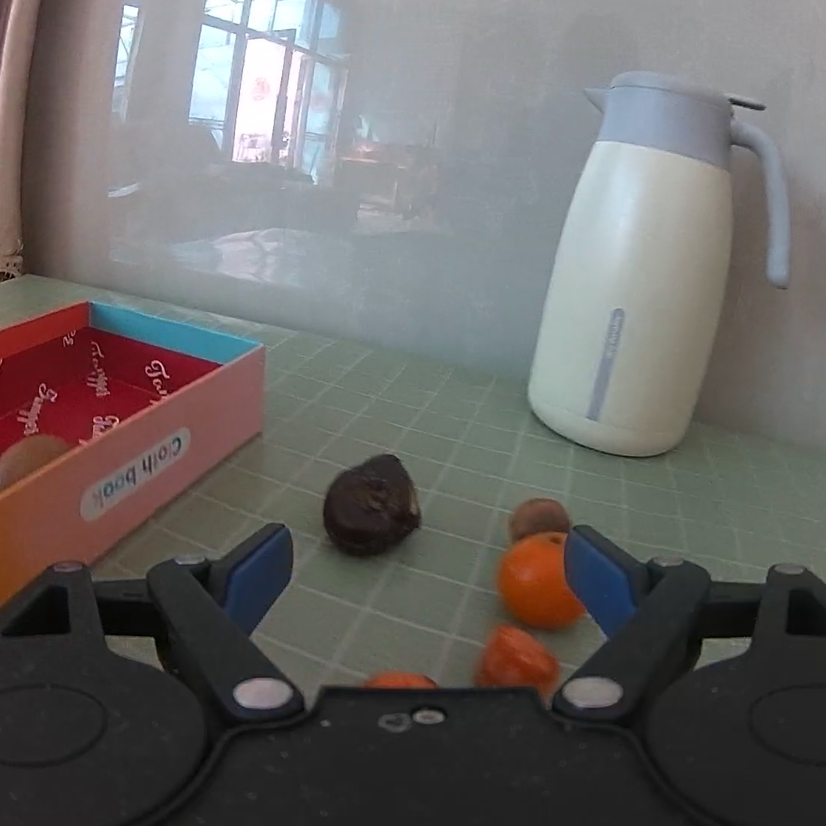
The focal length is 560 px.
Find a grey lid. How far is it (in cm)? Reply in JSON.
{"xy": [665, 83], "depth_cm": 29.4}
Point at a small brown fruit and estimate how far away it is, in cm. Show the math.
Position in the image: (539, 517)
Edges: (508, 524), (567, 512)
Span in the image = sqrt((567 - 508)^2 + (524 - 512)^2) = 60 px
True span ≈ 2.9 cm
Distance from the camera = focal length * true span / span in the image = 560 * 2.9 / 60 = 27.1 cm
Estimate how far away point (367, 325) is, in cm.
54.1
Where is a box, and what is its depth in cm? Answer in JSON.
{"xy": [203, 418], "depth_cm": 27.0}
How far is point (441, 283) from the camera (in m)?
0.506
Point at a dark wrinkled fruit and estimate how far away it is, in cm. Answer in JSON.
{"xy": [372, 504], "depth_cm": 25.0}
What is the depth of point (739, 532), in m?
0.299
